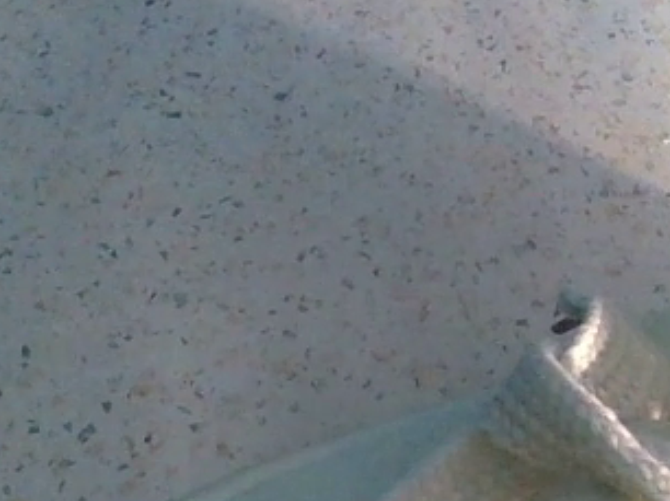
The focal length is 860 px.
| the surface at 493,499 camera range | 3.9 in |
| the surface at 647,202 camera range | 9.2 in |
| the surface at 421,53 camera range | 10.5 in |
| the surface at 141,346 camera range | 8.6 in |
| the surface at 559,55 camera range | 10.4 in |
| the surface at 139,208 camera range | 9.5 in |
